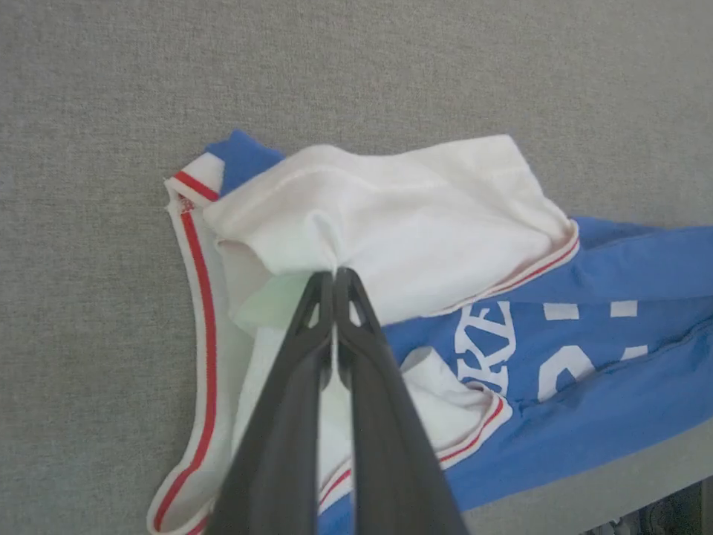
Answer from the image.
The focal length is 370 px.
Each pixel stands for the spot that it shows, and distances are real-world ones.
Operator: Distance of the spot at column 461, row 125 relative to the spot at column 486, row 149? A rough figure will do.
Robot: 6 cm
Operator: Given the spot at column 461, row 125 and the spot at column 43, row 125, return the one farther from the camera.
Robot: the spot at column 461, row 125
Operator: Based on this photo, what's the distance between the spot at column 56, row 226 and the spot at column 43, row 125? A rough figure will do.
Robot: 4 cm
